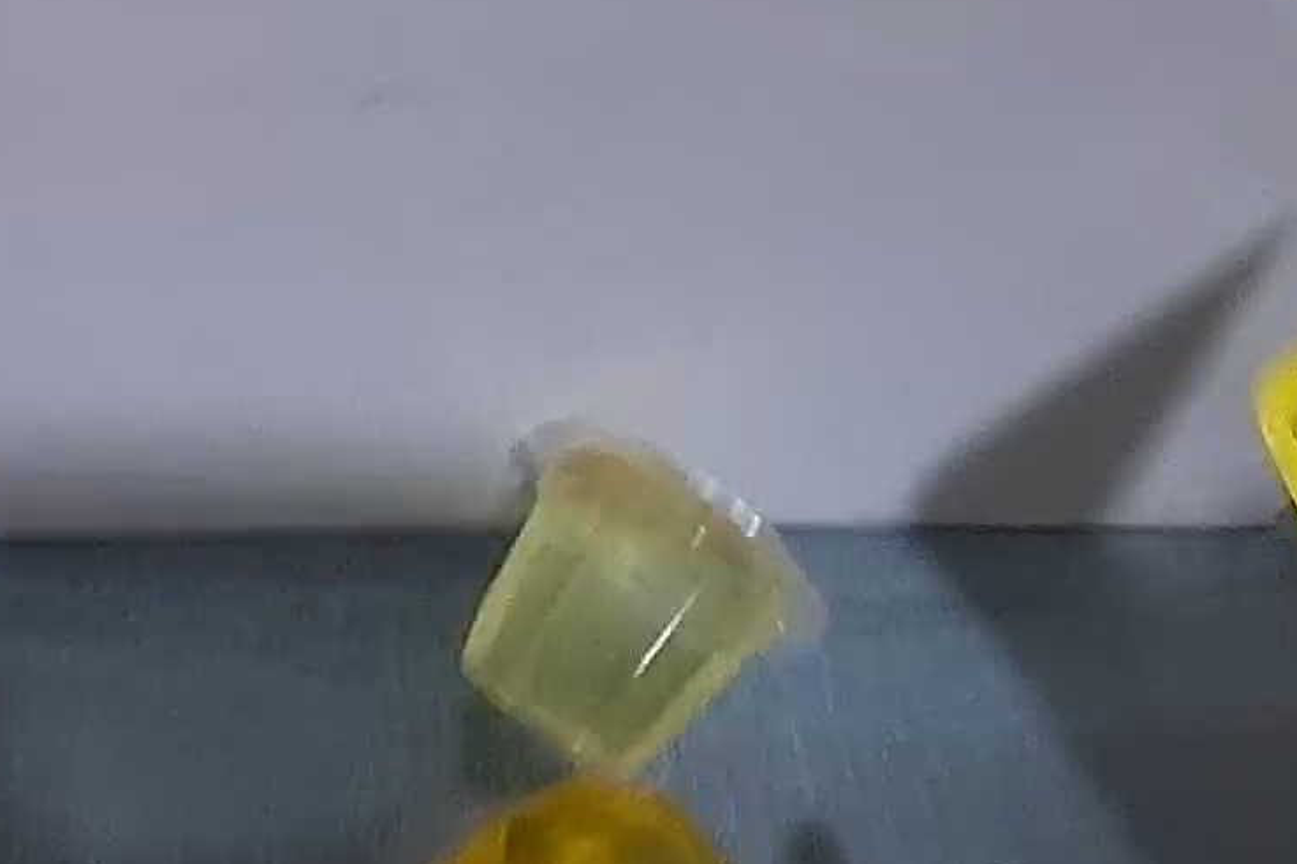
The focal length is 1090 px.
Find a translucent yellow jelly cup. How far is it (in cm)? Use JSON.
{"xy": [636, 588], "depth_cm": 13.1}
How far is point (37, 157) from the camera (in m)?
0.092
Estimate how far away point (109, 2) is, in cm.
8.0
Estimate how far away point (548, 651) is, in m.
0.133
